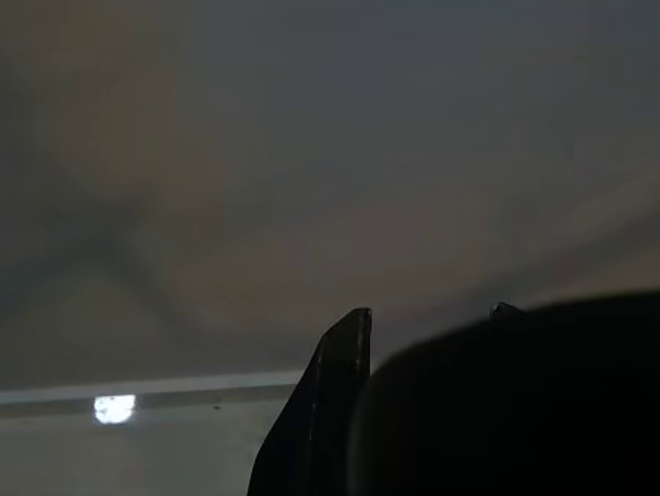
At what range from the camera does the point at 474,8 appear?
21.5 centimetres

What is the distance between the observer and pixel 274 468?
81mm

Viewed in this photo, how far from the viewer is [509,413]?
10.8 cm

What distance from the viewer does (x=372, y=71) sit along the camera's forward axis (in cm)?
24.1

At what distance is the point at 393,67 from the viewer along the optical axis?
0.239 m

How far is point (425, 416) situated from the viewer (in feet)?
0.350

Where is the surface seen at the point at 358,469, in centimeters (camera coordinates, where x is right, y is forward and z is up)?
(0.4, 7.5, -2.7)

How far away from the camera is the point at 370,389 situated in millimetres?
82

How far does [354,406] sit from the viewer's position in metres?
0.078

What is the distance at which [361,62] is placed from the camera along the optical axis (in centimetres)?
23.7
